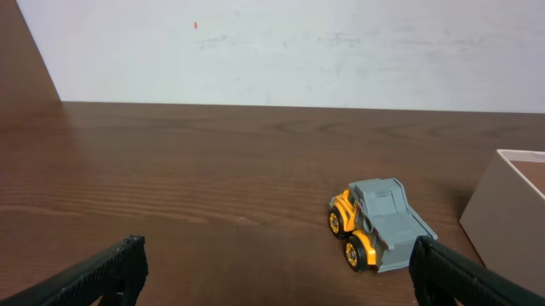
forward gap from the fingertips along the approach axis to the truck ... 126mm
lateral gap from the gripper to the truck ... Right: 89mm
